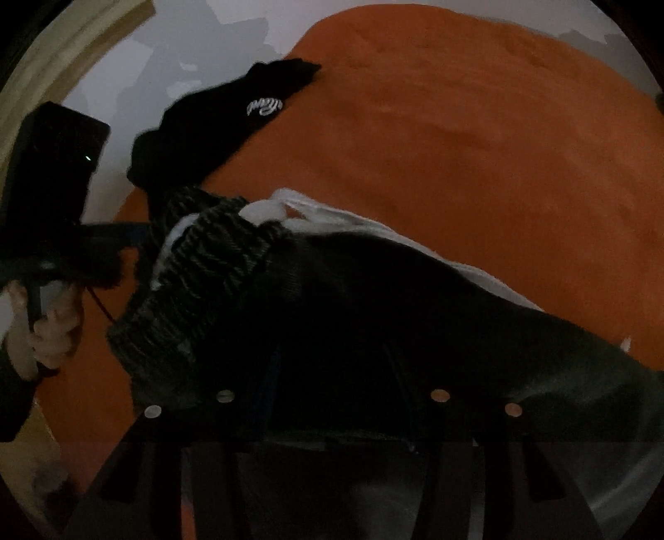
### Please tell me the depth of pixel <161, 113> as seen from the camera. Roughly is fine.
roughly 38 centimeters

